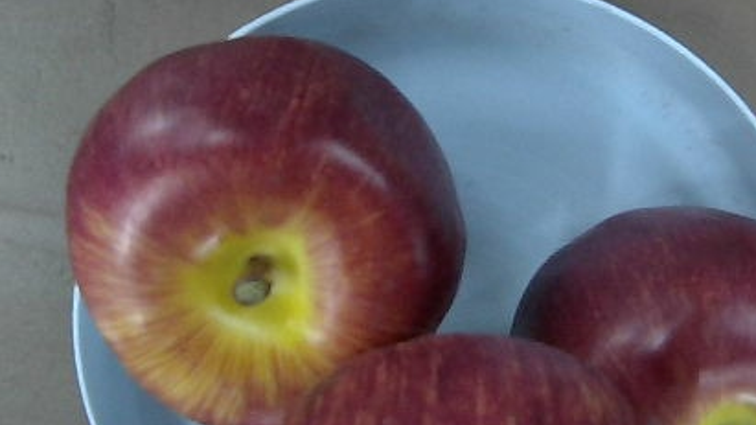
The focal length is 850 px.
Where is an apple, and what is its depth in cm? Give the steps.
Position in the image: (267, 230)
Endpoints: (94, 319), (419, 117)
Size in pixels = √((419 − 94)² + (319 − 117)²) = 383 px
True size ≈ 7.1 cm
Depth = focal length × true size / size in pixels = 850 × 7.1 / 383 = 15.8 cm
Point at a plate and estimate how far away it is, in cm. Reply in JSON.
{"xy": [571, 113], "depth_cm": 20.8}
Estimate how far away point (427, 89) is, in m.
0.207
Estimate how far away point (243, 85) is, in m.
0.156
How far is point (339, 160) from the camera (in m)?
0.149
